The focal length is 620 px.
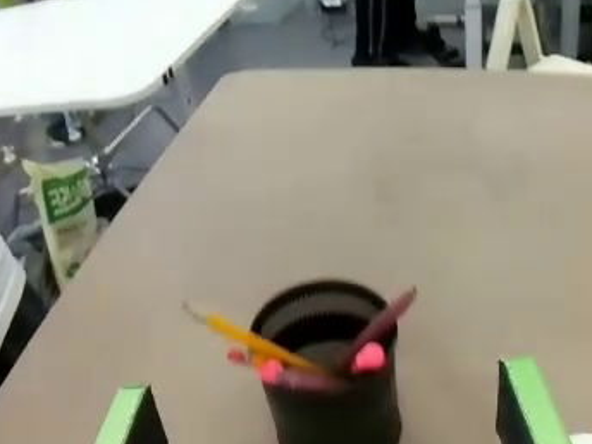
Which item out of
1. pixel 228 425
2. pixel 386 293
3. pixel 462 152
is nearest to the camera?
pixel 228 425

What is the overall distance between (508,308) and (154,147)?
2.20 metres

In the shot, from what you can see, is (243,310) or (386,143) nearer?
(243,310)

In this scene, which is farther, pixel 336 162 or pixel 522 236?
pixel 336 162

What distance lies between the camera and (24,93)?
95.1cm

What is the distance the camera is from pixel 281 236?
22.38 inches

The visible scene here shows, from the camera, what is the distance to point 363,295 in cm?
36.5

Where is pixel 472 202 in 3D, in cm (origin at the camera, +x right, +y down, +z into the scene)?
(16.4, -1.8, 56.7)

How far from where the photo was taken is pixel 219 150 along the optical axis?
699 mm

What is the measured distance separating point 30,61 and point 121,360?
2.634 feet

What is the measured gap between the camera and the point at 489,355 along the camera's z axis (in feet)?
1.41

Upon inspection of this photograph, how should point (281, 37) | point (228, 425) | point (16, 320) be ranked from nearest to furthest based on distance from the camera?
point (228, 425) < point (16, 320) < point (281, 37)

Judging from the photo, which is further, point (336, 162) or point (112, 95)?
point (112, 95)

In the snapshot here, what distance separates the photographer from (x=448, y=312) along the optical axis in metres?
0.47

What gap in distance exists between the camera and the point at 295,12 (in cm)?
358.9

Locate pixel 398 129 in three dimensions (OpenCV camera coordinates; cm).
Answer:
(11.3, -10.2, 68.2)

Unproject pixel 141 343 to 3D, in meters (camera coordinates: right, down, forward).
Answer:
(-0.124, 0.097, 0.486)

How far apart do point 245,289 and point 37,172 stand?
1.43 meters

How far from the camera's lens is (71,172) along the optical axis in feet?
5.84

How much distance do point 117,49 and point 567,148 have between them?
758 mm

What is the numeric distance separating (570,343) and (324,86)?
1.583 ft

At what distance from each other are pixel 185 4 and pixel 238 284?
815mm

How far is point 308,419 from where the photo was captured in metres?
0.33
